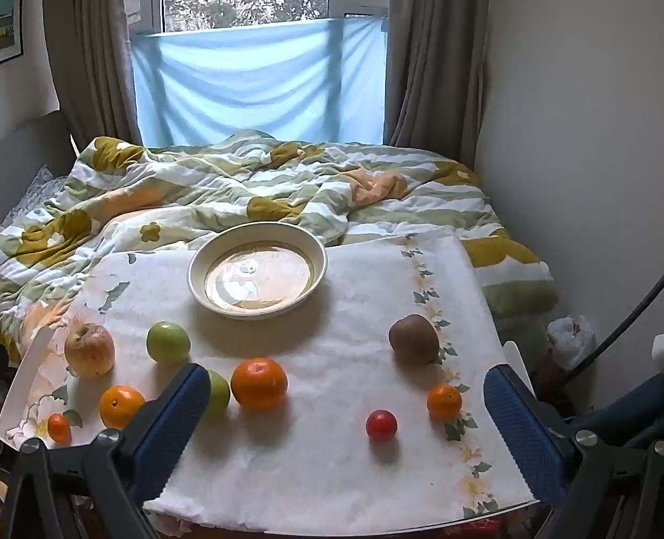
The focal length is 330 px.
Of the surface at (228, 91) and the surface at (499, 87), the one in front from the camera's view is the surface at (499, 87).
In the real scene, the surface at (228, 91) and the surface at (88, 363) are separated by 151.2 cm, point to point.
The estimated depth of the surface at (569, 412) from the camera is 66.4 cm.
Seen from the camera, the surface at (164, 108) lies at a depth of 140.9 cm.
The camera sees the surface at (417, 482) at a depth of 25.4 cm.
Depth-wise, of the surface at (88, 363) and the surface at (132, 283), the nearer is the surface at (88, 363).
